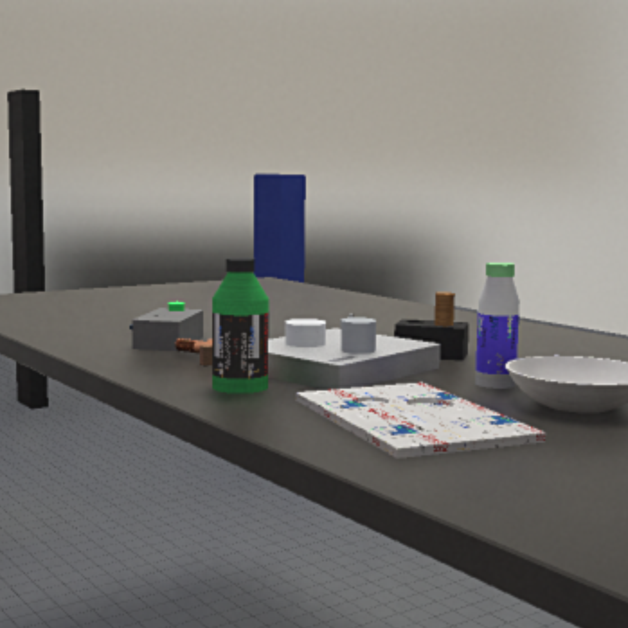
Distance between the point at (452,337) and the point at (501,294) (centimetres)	17.2
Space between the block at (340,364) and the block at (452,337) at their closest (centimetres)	2.1
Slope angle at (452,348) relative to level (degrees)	90
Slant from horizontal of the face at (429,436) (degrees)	1
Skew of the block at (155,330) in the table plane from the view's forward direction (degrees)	9
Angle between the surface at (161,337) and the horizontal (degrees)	90
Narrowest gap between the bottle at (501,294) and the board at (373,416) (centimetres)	6.9
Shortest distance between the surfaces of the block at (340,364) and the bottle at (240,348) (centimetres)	2.6
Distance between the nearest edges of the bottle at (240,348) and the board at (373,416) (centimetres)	5.4
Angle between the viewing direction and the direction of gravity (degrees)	82
